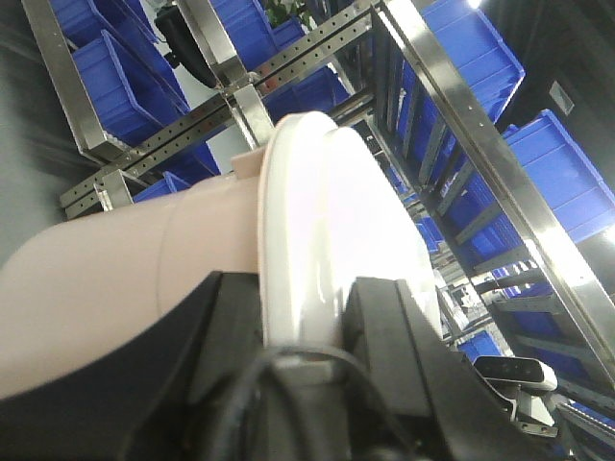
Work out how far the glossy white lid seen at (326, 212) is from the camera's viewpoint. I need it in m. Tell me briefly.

About 0.115 m.

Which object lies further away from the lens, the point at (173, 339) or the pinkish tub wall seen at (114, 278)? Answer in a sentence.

The farther one is the pinkish tub wall seen at (114, 278).

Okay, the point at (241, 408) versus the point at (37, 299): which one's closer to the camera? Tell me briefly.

The point at (241, 408), it seems.

